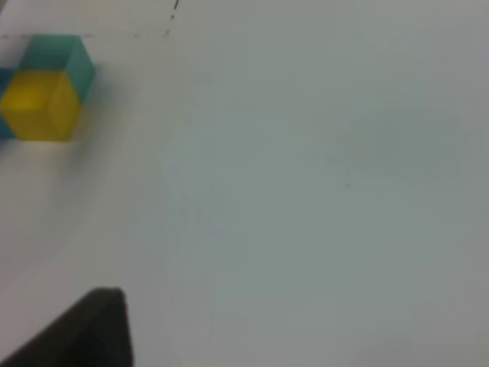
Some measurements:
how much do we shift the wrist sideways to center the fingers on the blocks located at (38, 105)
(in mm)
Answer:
left by 183 mm
